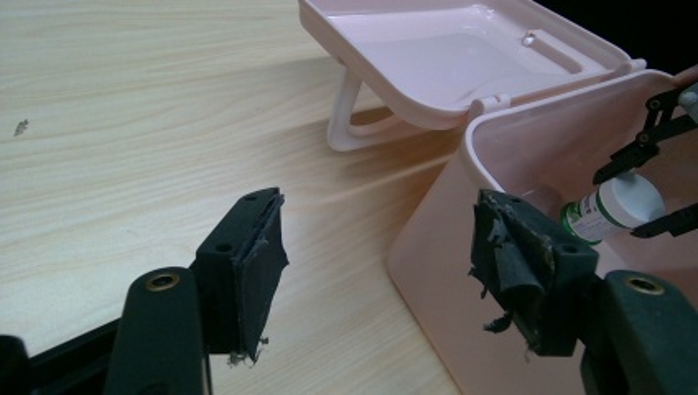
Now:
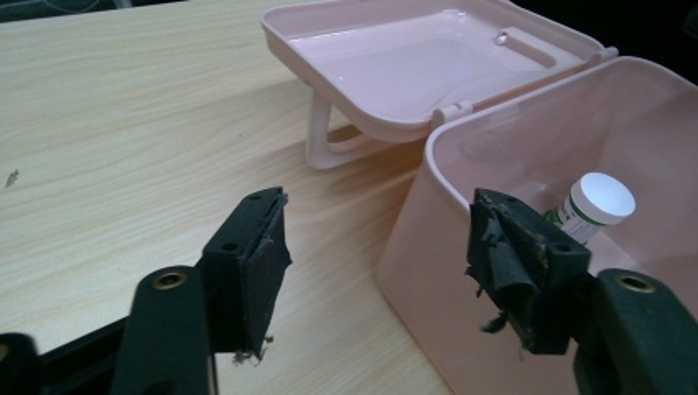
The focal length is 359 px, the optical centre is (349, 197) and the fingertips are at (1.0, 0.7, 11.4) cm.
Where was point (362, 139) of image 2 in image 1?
[384, 124]
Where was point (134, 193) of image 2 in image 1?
[147, 155]
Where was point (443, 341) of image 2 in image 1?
[451, 329]
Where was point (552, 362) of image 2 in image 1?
[558, 364]
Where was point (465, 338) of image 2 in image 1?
[469, 329]
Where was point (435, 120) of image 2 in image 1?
[473, 110]
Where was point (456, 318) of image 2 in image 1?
[463, 308]
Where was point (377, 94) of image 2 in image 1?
[413, 79]
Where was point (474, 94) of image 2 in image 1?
[510, 90]
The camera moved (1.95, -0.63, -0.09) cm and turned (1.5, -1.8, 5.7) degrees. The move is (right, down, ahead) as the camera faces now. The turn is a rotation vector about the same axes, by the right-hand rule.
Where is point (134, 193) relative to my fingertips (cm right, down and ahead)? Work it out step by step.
In image 1: (147, 155)
Lens distortion: small
Without the rotation = (147, 155) rotated by (-1.5, 1.8, -5.7) degrees = (159, 184)
Disparity in x = 159 - 134 = 25 px
Pixels from centre = 159 - 349 = -190 px
Depth = (focal length * move right - pixels from centre * move ahead) / disparity = (359 * 1.95 - (-190) * (-0.09)) / 25 = (700.05 - 17.1) / 25 = 682.95 / 25 = 27.3 cm
Right of the camera ≈ -16.5 cm
Down from the camera ≈ -0.3 cm
From the fingertips = (right, down, depth) - fingertips = (-16.5, -0.3, 27.3) - (1.0, 0.7, 11.4) = (-17.5, -1.0, 15.9) cm
Between the fingers? no
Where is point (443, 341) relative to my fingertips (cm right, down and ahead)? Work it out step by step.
In image 1: (451, 329)
Lens distortion: small
Without the rotation = (451, 329) rotated by (-1.5, 1.8, -5.7) degrees = (478, 330)
Disparity in x = 478 - 443 = 35 px
Pixels from centre = 478 - 349 = 129 px
Depth = (focal length * move right - pixels from centre * move ahead) / disparity = (359 * 1.95 - 129 * (-0.09)) / 35 = (700.05 - (-11.61)) / 35 = 711.66 / 35 = 20.3 cm
Right of the camera = (x - centre x) * depth / focal length = (443 - 349) * 20.3 / 359 = 5.3 cm
Down from the camera = (y - centre y) * depth / focal length = (341 - 197) * 20.3 / 359 = 8.1 cm
From the fingertips = (right, down, depth) - fingertips = (5.3, 8.1, 20.3) - (1.0, 0.7, 11.4) = (4.3, 7.4, 8.9) cm
Between the fingers? no
